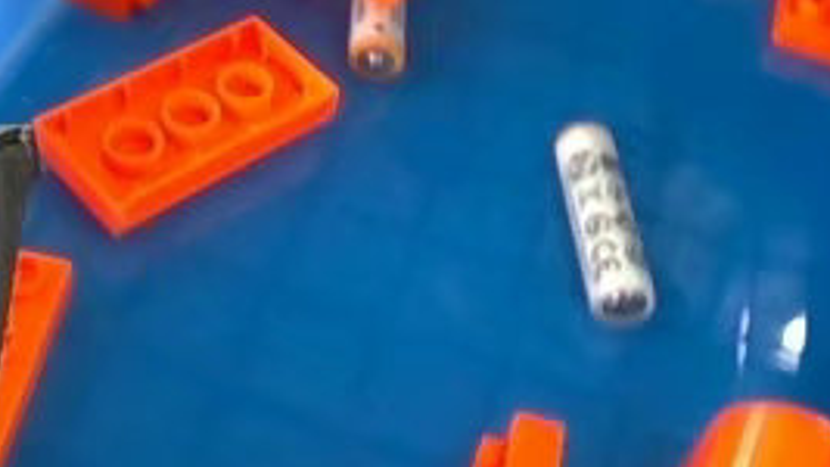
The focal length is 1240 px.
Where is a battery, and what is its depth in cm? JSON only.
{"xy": [617, 281], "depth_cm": 24.2}
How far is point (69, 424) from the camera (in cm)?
21.4
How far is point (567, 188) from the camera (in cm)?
26.4
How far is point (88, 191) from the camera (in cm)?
23.8
